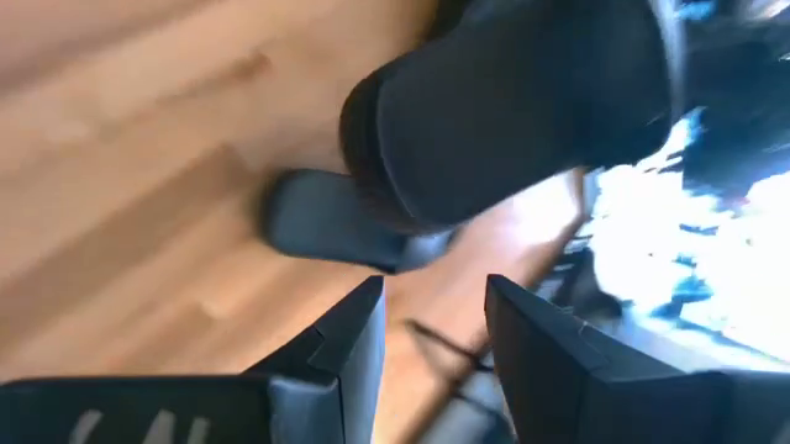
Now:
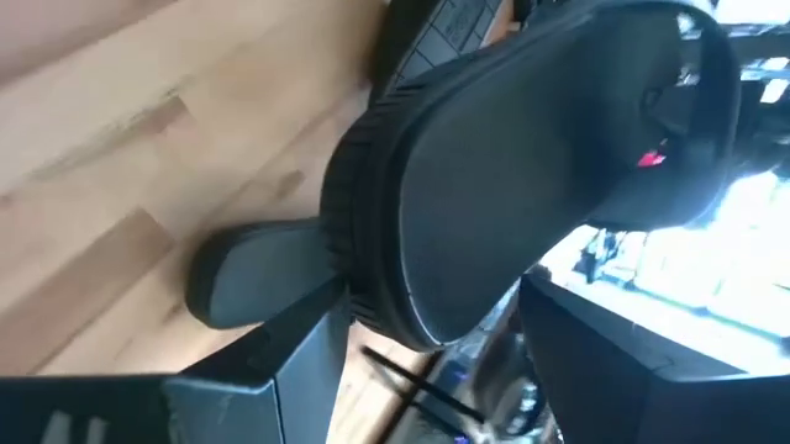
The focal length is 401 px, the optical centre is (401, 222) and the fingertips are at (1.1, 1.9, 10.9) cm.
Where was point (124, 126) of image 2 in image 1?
[222, 73]
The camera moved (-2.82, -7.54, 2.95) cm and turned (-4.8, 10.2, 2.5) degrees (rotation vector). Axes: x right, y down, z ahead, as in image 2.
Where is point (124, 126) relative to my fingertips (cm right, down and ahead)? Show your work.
Same point in image 1: (222, 73)
Lens distortion: small
Without the rotation = (222, 73) rotated by (4.8, -10.2, -2.5) degrees = (110, 25)
Shift in y = 25 - 126 = -101 px
Pixels from centre = 25 - 222 = -197 px
Depth = (focal length * move down - pixels from centre * move ahead) / shift = (401 * (-7.54) - (-197) * 2.95) / (-101) = (-3023.54 - (-581.15)) / (-101) = -2442.39 / (-101) = 24.2 cm
Right of the camera ~ -17.0 cm
Down from the camera ~ -5.9 cm
Offset = (right, down, depth) - fingertips = (-17.0, -5.9, 24.2) - (1.1, 1.9, 10.9) = (-18.1, -7.8, 13.3) cm
Is that point where the fingertips would close? no
